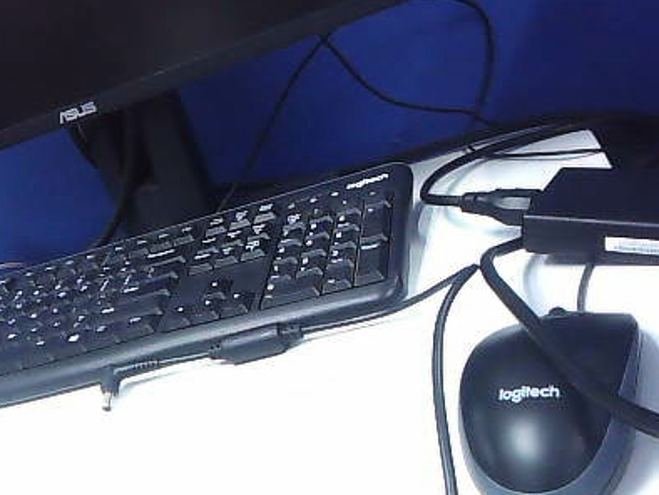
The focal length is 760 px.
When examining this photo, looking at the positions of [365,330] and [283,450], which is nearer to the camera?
[283,450]

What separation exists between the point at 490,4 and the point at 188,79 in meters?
0.227

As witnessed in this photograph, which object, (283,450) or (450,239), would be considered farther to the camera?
(450,239)

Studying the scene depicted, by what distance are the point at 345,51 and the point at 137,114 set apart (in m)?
0.162

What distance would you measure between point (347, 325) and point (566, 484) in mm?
186

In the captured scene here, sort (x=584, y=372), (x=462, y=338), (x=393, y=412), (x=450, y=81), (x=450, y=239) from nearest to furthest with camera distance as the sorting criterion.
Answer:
1. (x=584, y=372)
2. (x=393, y=412)
3. (x=462, y=338)
4. (x=450, y=239)
5. (x=450, y=81)

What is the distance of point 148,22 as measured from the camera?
471 mm

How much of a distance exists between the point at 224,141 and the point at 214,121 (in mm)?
18

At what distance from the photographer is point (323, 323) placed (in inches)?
16.04

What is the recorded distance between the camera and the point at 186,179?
56.7 cm

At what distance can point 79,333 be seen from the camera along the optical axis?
46.9 centimetres

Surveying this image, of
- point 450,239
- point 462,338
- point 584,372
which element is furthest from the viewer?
point 450,239

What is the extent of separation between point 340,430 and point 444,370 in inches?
2.16

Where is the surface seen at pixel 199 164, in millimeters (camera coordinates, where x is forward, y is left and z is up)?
(577, 98, 63)

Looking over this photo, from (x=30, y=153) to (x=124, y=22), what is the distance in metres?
0.249

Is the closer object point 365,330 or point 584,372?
point 584,372

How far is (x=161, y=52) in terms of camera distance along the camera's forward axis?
18.82 inches

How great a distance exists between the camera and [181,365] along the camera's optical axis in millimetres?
435

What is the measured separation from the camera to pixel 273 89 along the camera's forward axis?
0.601m

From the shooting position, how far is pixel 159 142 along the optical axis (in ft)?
1.809

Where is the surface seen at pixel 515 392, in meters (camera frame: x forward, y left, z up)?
(0.254, -0.062, -0.048)

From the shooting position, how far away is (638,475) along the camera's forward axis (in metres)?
0.250

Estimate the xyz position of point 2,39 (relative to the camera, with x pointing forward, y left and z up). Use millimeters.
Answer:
(487, 209, 133)
